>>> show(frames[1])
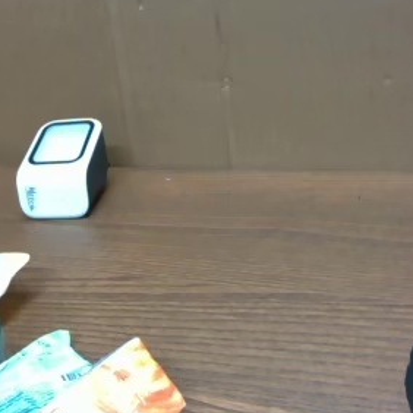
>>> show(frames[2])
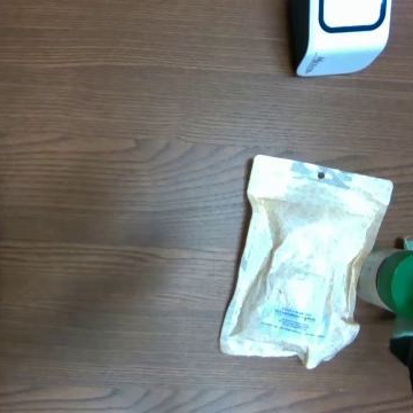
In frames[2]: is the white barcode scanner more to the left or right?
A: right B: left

A

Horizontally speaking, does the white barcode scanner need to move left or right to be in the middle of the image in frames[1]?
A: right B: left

A

